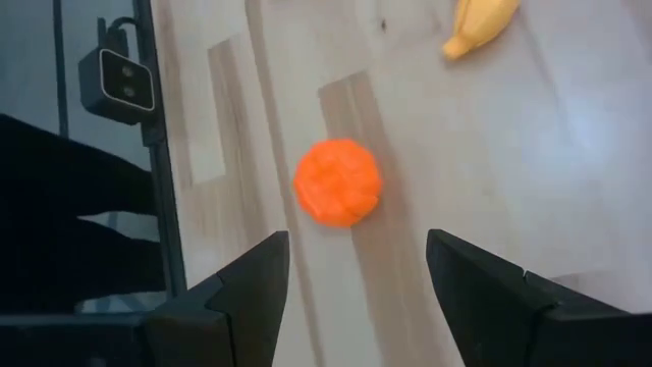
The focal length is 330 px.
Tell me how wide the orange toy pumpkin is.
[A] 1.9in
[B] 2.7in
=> A
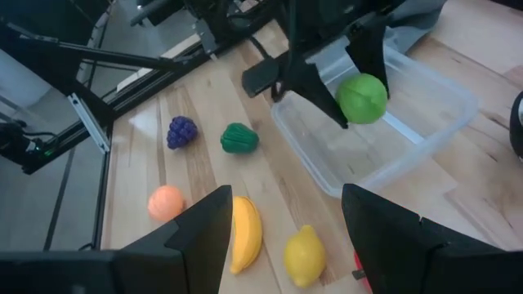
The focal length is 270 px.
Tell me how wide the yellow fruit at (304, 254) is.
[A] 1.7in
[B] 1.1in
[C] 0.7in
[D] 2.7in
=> A
